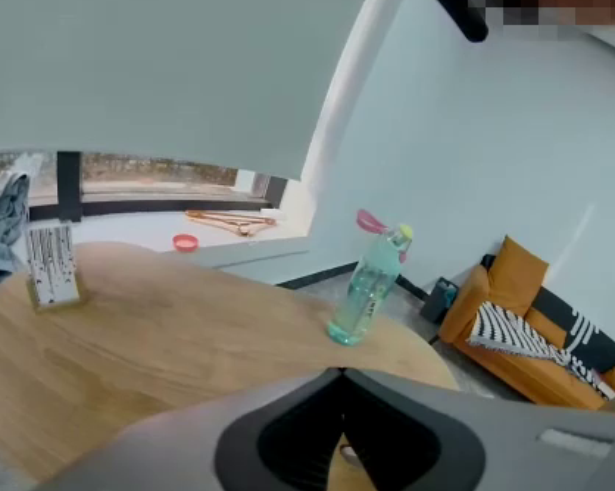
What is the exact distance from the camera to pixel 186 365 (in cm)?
29.5

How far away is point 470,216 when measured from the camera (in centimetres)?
141.3

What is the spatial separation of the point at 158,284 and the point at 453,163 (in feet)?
6.19

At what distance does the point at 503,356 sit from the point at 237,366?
137.9cm

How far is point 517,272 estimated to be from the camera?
3.586 feet

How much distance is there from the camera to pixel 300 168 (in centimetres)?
103.5

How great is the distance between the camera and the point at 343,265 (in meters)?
1.65

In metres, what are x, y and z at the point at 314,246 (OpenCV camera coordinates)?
(0.035, 0.004, 1.221)

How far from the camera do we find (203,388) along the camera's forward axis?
0.889 ft

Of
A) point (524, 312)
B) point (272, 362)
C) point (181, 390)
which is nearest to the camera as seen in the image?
point (181, 390)

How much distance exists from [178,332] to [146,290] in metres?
0.13

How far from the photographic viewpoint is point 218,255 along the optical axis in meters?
0.80

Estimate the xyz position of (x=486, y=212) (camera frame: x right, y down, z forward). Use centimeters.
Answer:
(131.3, -26.8, 132.9)

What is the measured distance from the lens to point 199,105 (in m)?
0.65

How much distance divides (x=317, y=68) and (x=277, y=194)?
652 mm

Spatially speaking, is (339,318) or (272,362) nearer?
(272,362)

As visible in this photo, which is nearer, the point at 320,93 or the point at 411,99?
the point at 320,93
